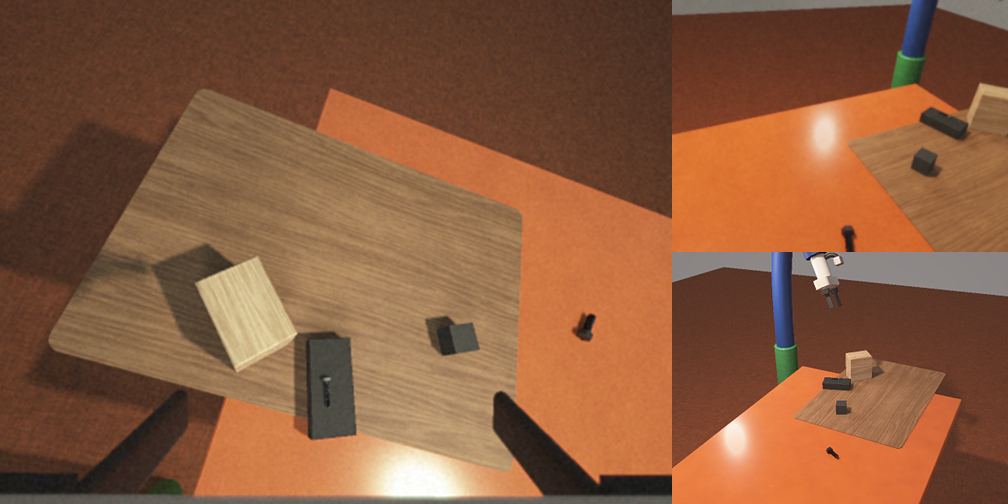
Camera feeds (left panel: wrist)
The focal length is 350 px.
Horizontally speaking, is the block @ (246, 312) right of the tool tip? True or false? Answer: false
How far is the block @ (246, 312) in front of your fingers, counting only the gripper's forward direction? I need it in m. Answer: 0.169 m
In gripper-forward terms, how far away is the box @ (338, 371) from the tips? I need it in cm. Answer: 22.7 cm
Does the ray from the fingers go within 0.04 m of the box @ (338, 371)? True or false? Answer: false
